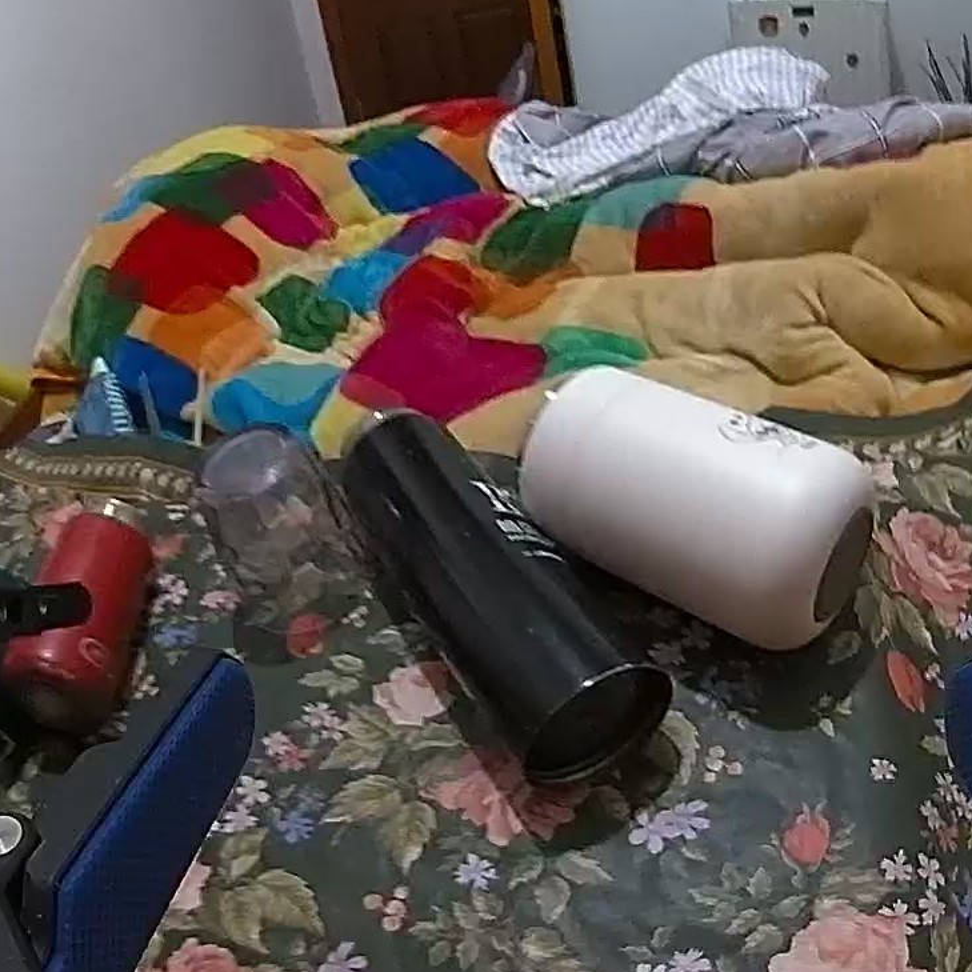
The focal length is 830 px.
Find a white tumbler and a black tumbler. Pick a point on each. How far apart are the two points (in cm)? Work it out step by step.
White tumbler: pixel (732, 515), depth ~ 29.4 cm
Black tumbler: pixel (510, 611), depth ~ 29.3 cm
Difference across the image ~ 8.7 cm
Depth difference = 29.4 - 29.3 = 0.1 cm
Straight-line distance = sqrt(difference across the image**2 + depth difference**2) = sqrt(8.7**2 + 0.1**2) = 8.7 cm
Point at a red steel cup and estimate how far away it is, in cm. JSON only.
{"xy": [66, 671], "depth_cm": 31.7}
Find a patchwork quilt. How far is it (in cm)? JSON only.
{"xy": [266, 274], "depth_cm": 85.4}
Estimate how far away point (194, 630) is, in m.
0.386
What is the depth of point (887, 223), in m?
0.650
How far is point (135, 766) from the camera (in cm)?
8.4
